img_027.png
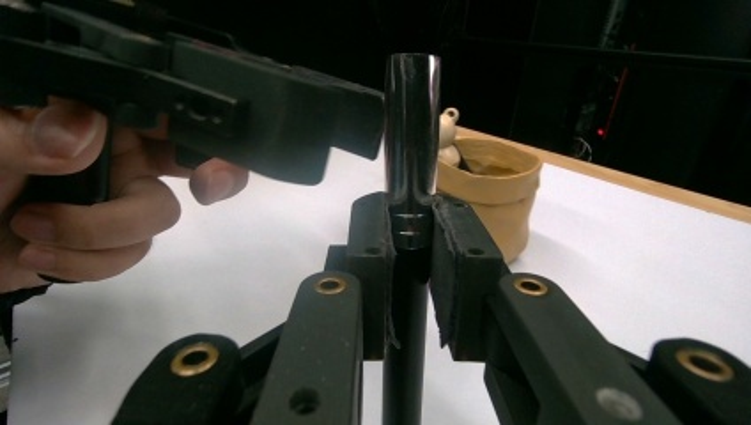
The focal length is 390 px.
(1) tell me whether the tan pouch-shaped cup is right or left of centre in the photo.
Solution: right
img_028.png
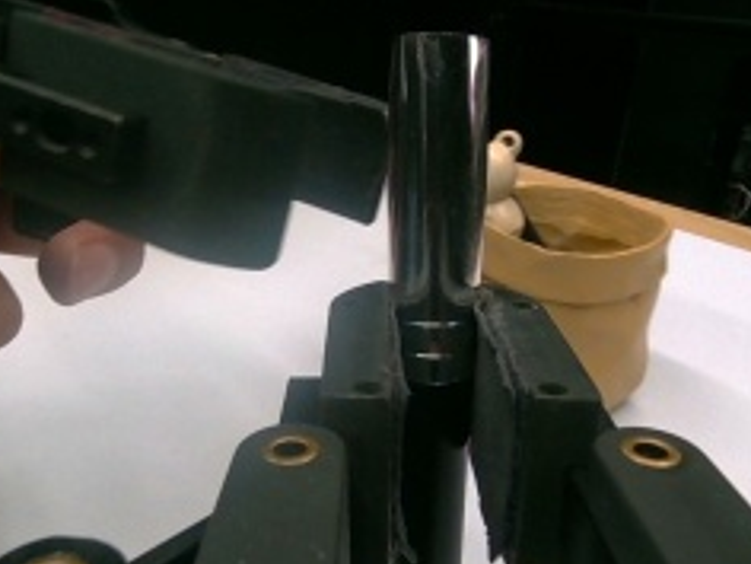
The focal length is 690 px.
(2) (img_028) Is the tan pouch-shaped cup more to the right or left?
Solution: right
